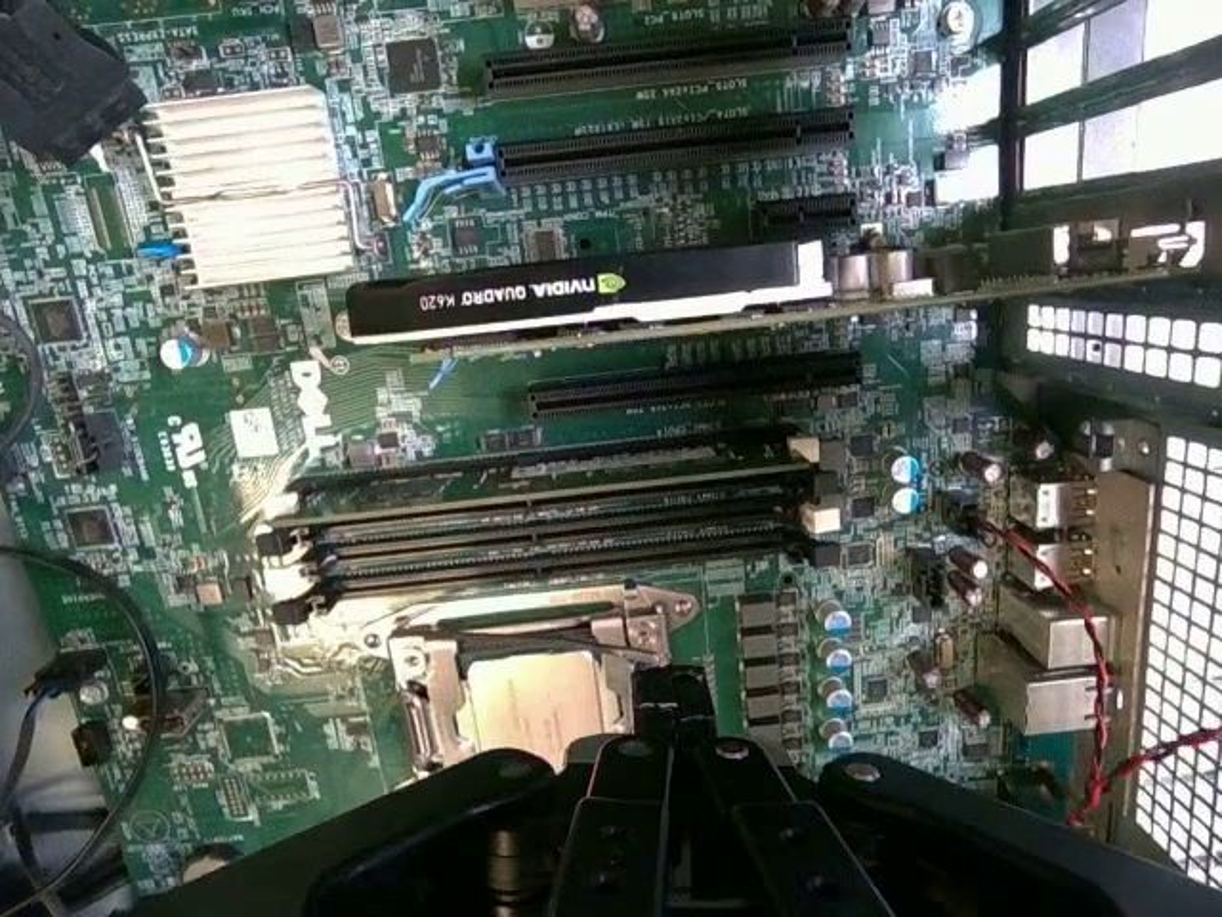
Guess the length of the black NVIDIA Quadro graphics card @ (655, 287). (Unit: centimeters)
8.7 centimeters
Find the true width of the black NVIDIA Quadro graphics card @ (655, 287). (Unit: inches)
0.5 inches
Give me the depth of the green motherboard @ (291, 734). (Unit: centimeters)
23.4 centimeters
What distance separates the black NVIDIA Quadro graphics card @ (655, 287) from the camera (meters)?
0.133 meters
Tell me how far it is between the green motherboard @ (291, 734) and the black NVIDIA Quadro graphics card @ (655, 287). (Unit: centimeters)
18.8 centimeters
